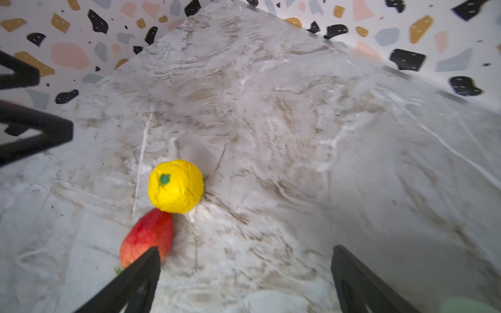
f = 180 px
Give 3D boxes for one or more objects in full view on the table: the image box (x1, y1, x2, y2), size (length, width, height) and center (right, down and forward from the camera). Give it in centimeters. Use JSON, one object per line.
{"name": "yellow pumpkin", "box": [148, 159, 204, 213], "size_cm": [5.6, 5.3, 6.4], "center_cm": [-9.1, 4.3, 23.5]}

